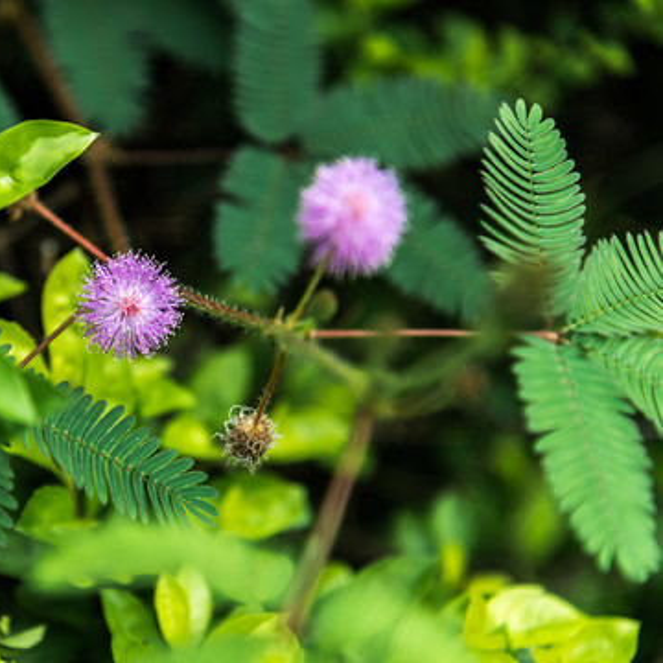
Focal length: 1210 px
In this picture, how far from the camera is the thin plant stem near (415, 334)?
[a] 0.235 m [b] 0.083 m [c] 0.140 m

a

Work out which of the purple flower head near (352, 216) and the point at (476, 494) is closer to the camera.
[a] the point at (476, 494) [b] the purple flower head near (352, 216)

b

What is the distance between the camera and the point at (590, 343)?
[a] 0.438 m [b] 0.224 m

b

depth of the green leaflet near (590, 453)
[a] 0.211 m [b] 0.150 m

a

